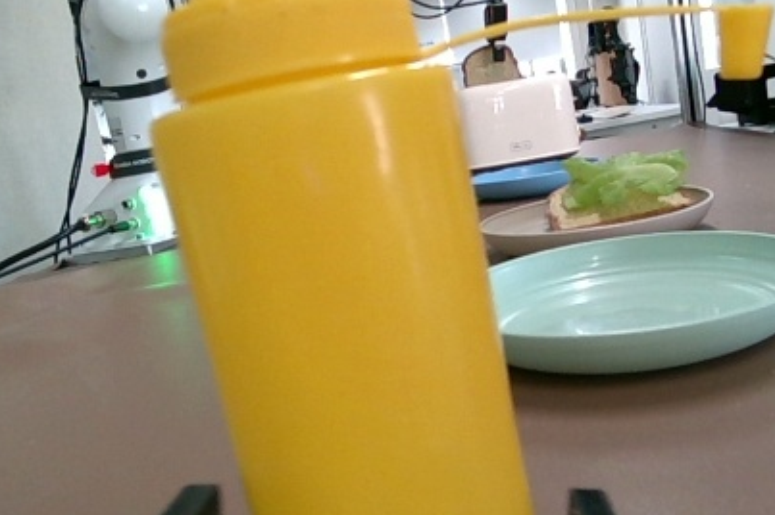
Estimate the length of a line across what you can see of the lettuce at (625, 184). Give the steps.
Actual span ≈ 10.3 cm
Opposite edges: (565, 191), (683, 178)
Apparent span = √((683 - 565)² + (191 - 178)²) = 119 px
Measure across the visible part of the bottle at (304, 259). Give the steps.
Actual span ≈ 4.1 cm
Opposite edges: (190, 282), (475, 226)
Apparent span = √((475 - 190)² + (282 - 226)²) = 290 px
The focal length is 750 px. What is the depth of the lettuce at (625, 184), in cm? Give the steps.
Depth = focal length · actual span / apparent span = 750 · 10.3 / 119 = 64.9 cm
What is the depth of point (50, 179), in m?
1.48
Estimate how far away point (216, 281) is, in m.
0.10
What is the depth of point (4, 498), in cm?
31.5
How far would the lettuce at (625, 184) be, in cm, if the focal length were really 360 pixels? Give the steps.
Depth = focal length · actual span / apparent span = 360 · 10.3 / 119 = 31.2 cm
